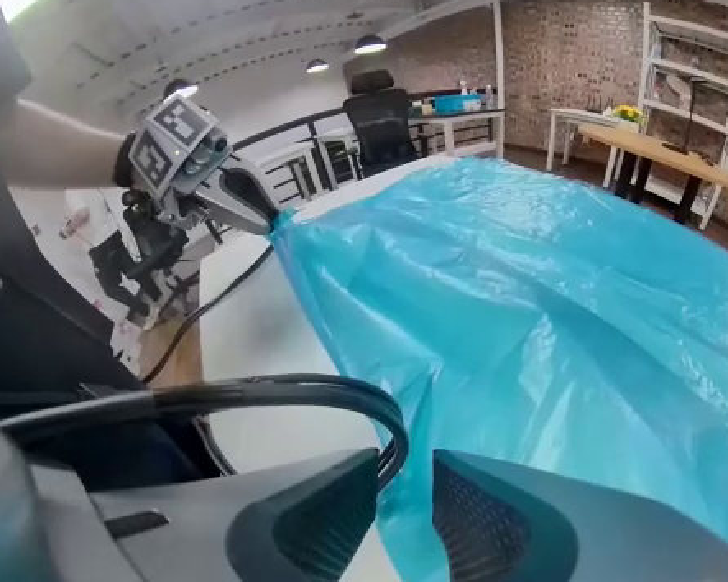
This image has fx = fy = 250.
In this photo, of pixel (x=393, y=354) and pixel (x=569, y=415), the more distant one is pixel (x=393, y=354).
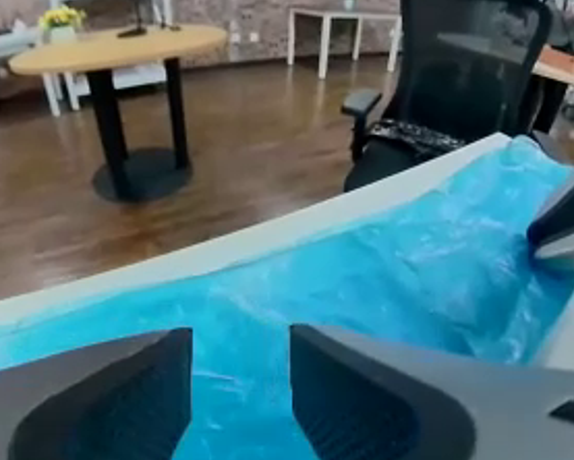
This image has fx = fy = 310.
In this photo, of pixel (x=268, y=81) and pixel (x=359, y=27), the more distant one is pixel (x=359, y=27).
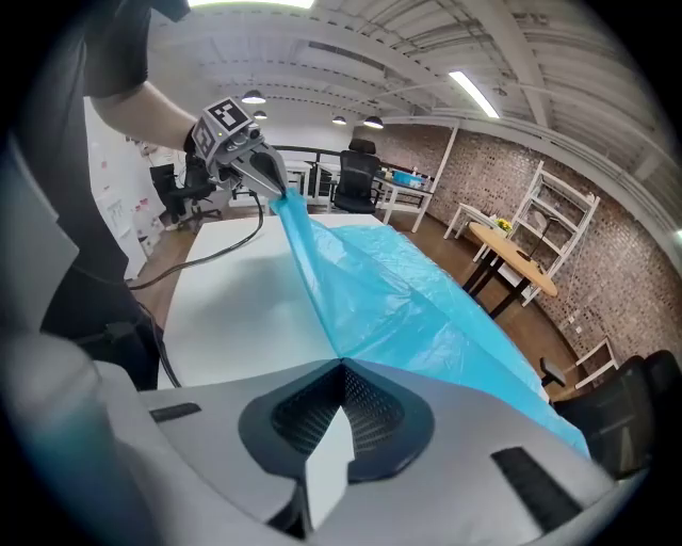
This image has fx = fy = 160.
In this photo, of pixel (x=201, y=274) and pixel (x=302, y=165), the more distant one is pixel (x=302, y=165).
